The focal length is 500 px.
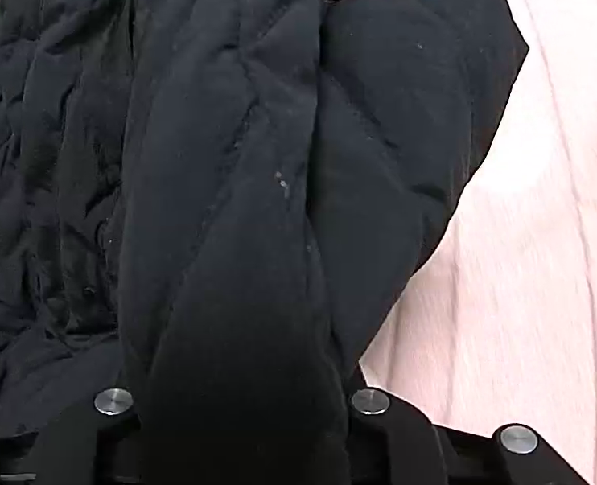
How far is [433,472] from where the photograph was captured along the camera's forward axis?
0.069m

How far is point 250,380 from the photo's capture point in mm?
77

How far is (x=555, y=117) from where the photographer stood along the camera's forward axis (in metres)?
0.275

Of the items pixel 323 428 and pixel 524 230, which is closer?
pixel 323 428

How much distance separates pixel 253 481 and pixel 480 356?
8.45 inches

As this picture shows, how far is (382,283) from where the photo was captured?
103 mm

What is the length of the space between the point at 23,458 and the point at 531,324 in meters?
0.255

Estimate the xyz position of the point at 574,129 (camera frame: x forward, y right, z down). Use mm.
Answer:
(272, 176, -65)

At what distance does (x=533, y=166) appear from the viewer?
0.272 m

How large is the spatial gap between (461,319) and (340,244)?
0.603 feet

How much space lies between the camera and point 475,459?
0.260 ft

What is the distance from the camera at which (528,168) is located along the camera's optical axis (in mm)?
272

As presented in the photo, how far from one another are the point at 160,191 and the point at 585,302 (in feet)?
0.835

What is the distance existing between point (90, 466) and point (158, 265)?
39 mm

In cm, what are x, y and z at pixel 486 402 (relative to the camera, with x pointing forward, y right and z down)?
(25.0, 10.4, 8.9)

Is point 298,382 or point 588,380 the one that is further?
point 588,380

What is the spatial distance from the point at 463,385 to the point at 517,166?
129 mm

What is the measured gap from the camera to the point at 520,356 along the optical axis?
252 mm

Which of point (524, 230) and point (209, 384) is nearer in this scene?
point (209, 384)

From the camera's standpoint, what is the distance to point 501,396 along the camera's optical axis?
249 mm

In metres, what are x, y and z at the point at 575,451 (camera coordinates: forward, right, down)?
(0.233, 0.160, 0.122)
